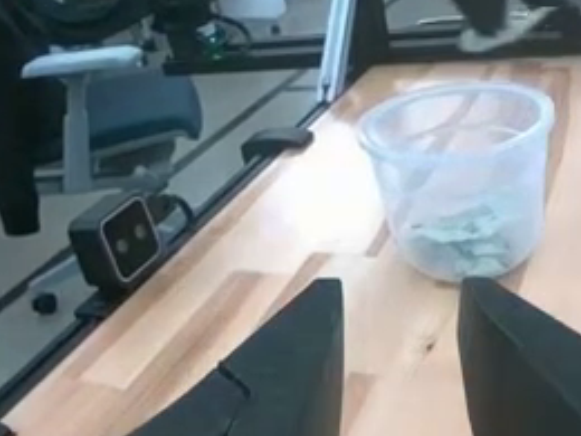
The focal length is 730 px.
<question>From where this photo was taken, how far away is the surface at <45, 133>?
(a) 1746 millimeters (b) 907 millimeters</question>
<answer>a</answer>
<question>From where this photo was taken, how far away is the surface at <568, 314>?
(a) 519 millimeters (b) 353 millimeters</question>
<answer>b</answer>
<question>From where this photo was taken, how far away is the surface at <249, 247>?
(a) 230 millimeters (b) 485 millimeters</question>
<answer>b</answer>
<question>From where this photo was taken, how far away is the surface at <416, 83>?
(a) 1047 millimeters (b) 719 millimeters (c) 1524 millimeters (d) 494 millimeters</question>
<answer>b</answer>
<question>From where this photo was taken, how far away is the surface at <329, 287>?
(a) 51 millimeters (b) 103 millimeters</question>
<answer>b</answer>
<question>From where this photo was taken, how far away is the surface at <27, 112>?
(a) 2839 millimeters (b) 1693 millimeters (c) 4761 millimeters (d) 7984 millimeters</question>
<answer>b</answer>
